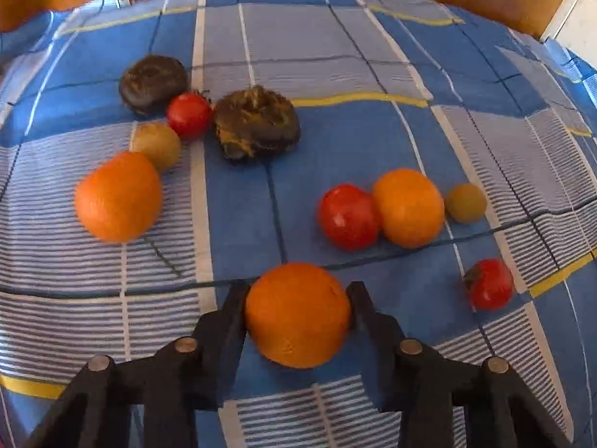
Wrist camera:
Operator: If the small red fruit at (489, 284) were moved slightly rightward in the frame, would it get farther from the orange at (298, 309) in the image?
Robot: Yes.
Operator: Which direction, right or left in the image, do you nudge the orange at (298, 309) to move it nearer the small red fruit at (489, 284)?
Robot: Right.
